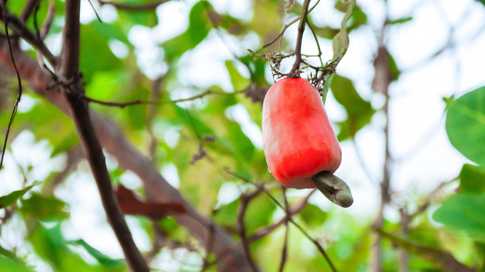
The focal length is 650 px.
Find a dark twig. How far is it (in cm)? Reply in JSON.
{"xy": [155, 103], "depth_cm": 57.2}
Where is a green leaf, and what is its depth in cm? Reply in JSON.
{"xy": [351, 107], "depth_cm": 72.6}
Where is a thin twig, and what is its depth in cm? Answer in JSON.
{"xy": [290, 219], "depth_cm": 56.8}
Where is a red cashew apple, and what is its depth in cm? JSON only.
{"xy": [300, 138], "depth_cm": 42.2}
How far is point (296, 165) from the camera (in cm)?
41.7
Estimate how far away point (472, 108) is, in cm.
56.9
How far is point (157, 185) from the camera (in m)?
0.782
